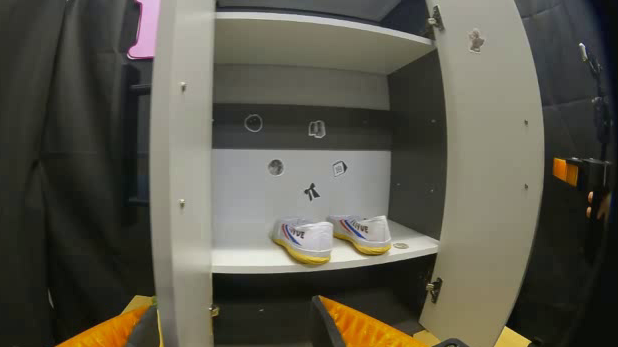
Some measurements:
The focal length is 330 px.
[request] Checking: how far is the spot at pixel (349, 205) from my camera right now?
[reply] 865 millimeters.
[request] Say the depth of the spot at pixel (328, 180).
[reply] 841 millimeters.
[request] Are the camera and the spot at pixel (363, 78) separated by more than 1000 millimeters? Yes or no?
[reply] No.
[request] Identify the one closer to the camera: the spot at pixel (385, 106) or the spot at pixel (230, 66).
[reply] The spot at pixel (230, 66).
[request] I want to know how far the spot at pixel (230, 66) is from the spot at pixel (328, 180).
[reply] 415 millimeters.
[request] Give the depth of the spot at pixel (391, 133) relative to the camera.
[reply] 874 millimeters.
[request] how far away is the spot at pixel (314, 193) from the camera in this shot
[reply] 833 millimeters.
